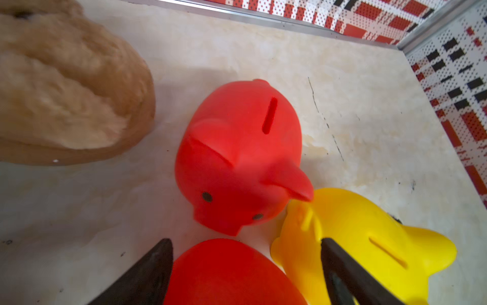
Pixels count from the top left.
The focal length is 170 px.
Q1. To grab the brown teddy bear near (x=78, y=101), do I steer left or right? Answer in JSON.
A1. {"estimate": "left"}

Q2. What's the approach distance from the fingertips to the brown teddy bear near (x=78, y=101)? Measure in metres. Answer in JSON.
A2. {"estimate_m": 0.012}

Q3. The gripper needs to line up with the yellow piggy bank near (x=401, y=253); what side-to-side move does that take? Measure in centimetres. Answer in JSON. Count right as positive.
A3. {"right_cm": 11.1}

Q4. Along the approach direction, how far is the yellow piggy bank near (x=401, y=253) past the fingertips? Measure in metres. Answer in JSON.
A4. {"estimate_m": 0.015}

